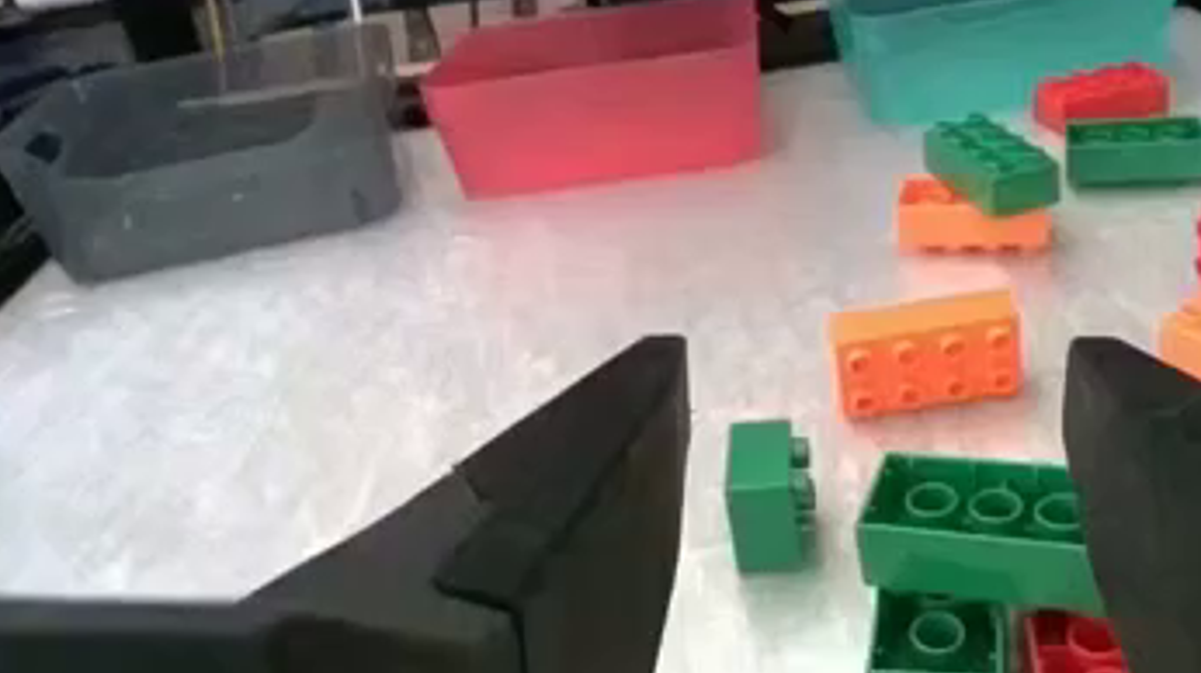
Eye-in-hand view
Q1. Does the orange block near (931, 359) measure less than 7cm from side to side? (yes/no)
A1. Yes

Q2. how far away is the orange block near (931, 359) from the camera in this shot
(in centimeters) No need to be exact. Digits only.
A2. 38

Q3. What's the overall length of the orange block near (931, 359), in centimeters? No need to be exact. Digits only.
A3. 6

